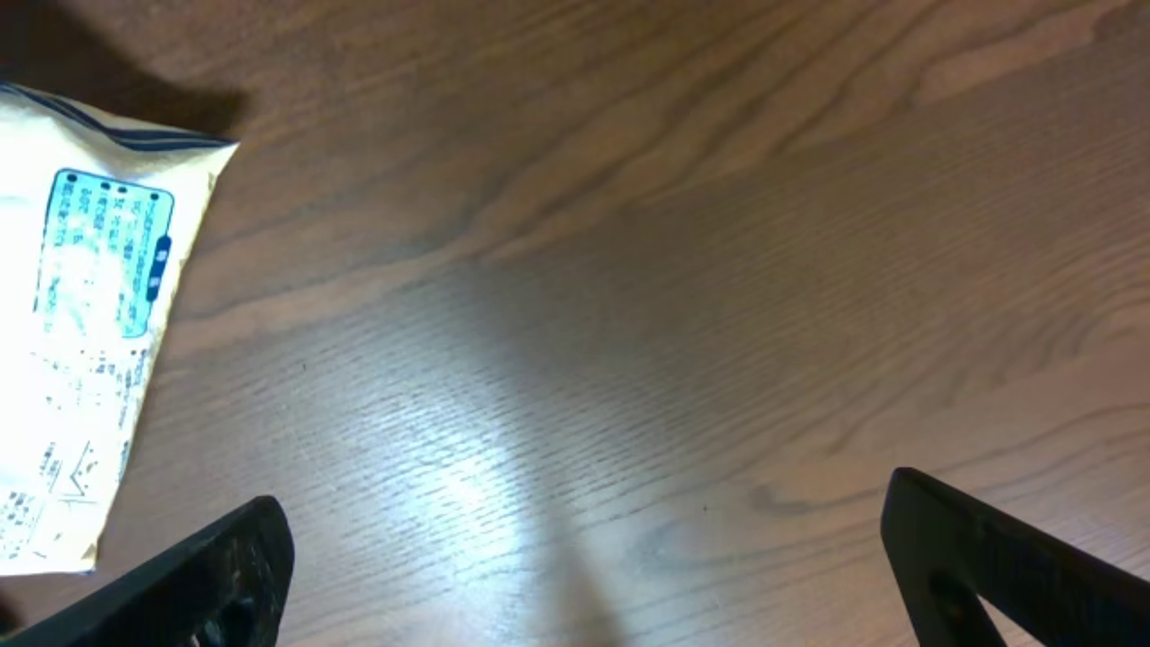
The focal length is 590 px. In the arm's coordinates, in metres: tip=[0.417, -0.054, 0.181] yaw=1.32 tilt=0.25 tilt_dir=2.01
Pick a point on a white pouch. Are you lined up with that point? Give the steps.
White pouch: at (105, 173)
Spot straight below the gripper: (495, 290)
Error right in the picture ≈ -0.132 m
Error up in the picture ≈ 0.055 m
Picture right, in the arm's axes = (cos(yaw), sin(yaw)) = (cos(1.32), sin(1.32)) = (0.248, 0.969)
Picture up, in the arm's axes = (-sin(yaw), cos(yaw)) = (-0.969, 0.248)
Move = error right * picture right + error up * picture up = -0.132 * (0.248, 0.969) + 0.055 * (-0.969, 0.248) = (-0.086, -0.114) m
Target = tip + move = (0.417, -0.054) + (-0.086, -0.114) = (0.331, -0.168) m
Length of the move = sqrt((-0.086)^2 + (-0.114)^2) = 0.143 m
Lined up (within 0.02 m)? 0.143 >= 0.02, so no
